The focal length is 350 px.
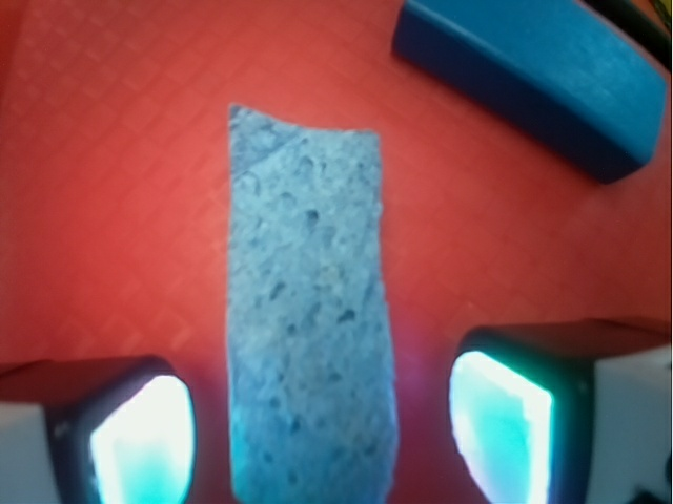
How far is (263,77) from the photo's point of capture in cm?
8.8

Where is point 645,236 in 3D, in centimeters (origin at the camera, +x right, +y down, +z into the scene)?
(8.8, -0.5, 8.5)

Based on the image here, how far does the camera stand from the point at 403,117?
0.087 meters

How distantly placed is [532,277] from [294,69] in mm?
80

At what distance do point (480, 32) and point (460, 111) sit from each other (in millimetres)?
19

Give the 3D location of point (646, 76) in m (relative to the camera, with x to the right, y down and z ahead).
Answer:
(0.080, -0.044, 0.074)

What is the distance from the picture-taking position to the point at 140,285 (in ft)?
0.262

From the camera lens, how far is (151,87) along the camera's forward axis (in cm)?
8.7

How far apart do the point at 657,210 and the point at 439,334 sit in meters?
0.073

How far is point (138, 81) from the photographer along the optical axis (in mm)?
87

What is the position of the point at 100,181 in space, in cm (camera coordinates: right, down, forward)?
(-5.4, -1.9, 8.3)

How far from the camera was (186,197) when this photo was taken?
0.083 m

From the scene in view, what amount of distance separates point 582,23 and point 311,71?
0.220ft

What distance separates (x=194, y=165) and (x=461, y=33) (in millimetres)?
69

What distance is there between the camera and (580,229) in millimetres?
85

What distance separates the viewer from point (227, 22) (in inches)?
3.53

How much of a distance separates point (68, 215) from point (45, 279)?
0.054ft

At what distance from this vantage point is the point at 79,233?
81 millimetres
